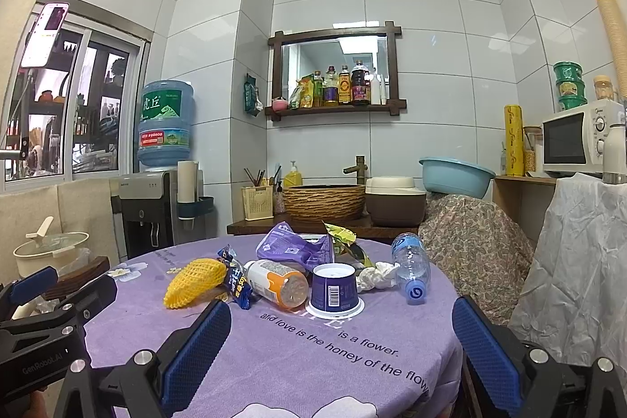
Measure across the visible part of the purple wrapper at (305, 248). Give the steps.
True size ≈ 13.0 cm
Opposite edges: (263, 238), (333, 255)
Apparent size = √((333 - 263)² + (255 - 238)²) = 72 px
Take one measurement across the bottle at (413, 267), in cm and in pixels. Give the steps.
True size ≈ 5.7 cm
Opposite edges: (397, 271), (430, 264)
Apparent size = √((430 - 397)² + (271 - 264)²) = 34 px
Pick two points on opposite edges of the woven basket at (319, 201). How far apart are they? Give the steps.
True size ≈ 14.1 cm
Opposite edges: (324, 185), (324, 221)
Apparent size = 221 - 185 = 36 px
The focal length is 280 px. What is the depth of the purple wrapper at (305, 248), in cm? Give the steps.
Depth = focal length × true size / apparent size = 280 × 13.0 / 72 = 50.6 cm
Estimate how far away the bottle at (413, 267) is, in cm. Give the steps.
Depth = focal length × true size / apparent size = 280 × 5.7 / 34 = 46.9 cm
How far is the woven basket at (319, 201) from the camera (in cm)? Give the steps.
Depth = focal length × true size / apparent size = 280 × 14.1 / 36 = 109.7 cm
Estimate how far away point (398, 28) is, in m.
1.244
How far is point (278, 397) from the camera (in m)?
0.218
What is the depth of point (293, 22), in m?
1.351
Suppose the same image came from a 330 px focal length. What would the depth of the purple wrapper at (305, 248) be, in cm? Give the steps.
Depth = focal length × true size / apparent size = 330 × 13.0 / 72 = 59.6 cm
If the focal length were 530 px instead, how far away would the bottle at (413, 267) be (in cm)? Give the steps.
Depth = focal length × true size / apparent size = 530 × 5.7 / 34 = 88.9 cm
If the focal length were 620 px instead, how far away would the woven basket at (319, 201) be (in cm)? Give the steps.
Depth = focal length × true size / apparent size = 620 × 14.1 / 36 = 242.8 cm
